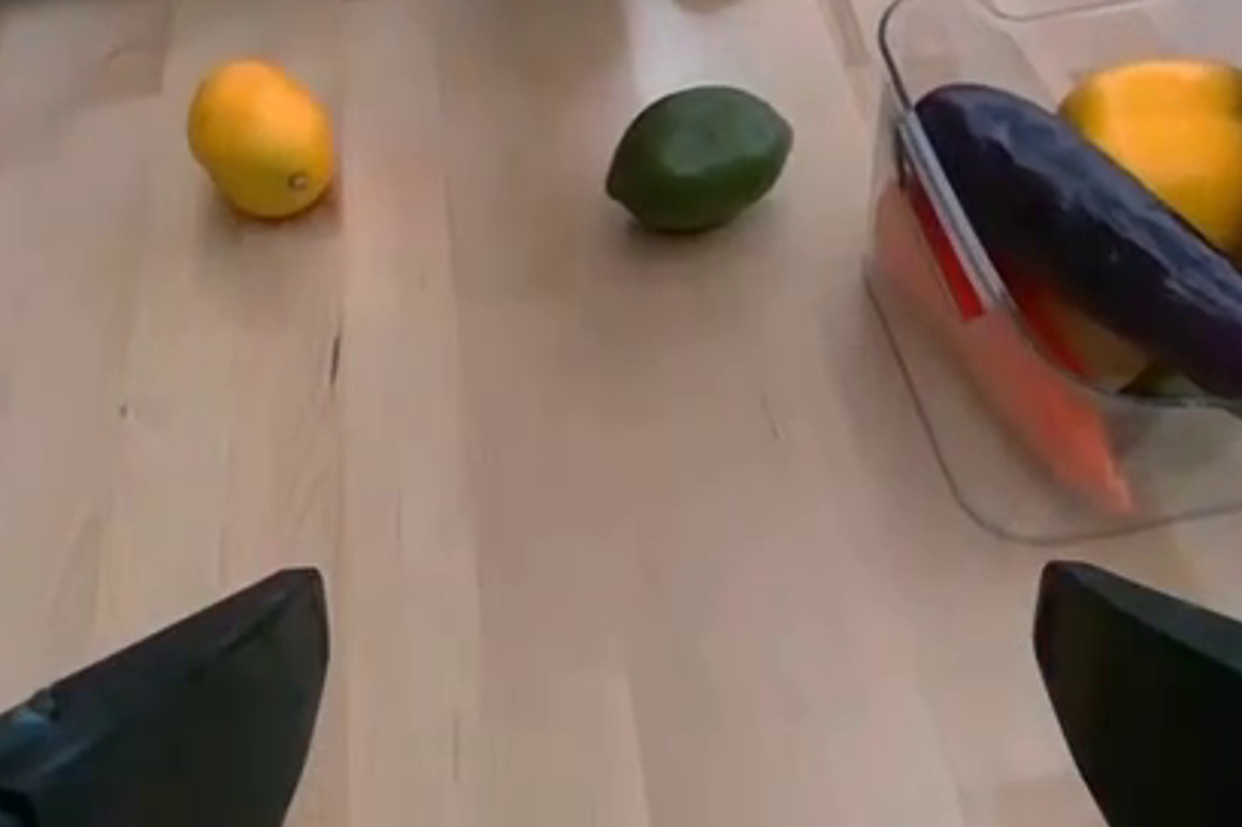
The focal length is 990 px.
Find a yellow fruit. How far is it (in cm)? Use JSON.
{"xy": [255, 122], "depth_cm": 40.5}
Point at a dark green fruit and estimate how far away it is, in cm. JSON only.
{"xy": [707, 140], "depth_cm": 37.7}
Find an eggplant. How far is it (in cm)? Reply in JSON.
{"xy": [1064, 213], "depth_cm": 29.6}
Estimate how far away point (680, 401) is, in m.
0.375
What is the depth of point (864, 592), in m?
0.330
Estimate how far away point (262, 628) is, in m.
0.091
